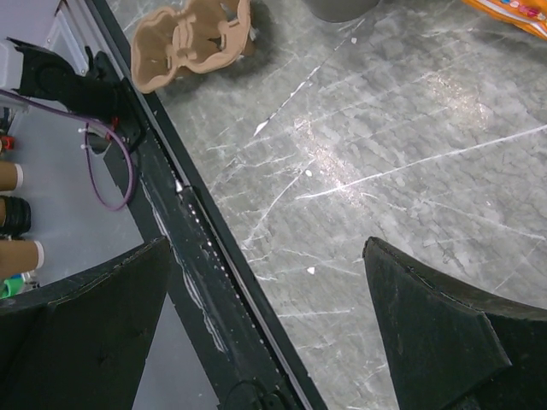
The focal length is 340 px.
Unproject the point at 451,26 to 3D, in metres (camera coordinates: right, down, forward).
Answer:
(0.151, -0.155, 0.292)

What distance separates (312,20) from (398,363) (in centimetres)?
36.0

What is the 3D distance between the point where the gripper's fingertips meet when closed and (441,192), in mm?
213

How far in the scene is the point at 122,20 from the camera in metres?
0.563

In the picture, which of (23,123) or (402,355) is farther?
(23,123)

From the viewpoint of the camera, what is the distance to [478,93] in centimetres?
28.2

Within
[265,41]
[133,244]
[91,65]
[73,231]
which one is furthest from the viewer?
[73,231]

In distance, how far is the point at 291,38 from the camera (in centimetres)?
38.1

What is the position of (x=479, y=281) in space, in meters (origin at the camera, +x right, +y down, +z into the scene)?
(0.170, 0.066, 0.283)

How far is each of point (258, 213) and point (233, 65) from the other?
7.57 inches

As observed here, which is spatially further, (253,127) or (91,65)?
(91,65)

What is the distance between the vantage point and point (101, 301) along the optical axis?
92mm

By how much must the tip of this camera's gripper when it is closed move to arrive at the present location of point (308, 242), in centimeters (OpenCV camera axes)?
(3.7, 2.5, 22.4)

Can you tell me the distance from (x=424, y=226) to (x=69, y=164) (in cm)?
66.0

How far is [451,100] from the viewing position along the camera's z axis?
0.292 metres

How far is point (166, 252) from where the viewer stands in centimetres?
14.2

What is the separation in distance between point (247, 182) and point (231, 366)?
23.9 centimetres

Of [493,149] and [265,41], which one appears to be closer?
[493,149]

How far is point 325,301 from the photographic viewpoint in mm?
363

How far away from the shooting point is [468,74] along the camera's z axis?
0.935ft

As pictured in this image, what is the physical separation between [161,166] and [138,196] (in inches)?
2.68

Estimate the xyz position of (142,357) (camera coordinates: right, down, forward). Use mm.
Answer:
(-49, 55, 119)

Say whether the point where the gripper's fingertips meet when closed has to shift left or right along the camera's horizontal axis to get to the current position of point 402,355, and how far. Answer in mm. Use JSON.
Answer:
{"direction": "right", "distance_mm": 44}

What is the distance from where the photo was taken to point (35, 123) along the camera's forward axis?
74.5 cm

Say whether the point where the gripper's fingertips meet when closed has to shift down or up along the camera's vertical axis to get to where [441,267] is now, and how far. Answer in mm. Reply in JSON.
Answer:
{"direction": "down", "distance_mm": 39}

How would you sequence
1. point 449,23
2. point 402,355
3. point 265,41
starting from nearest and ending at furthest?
point 402,355
point 449,23
point 265,41

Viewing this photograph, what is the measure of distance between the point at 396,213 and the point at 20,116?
0.890 m
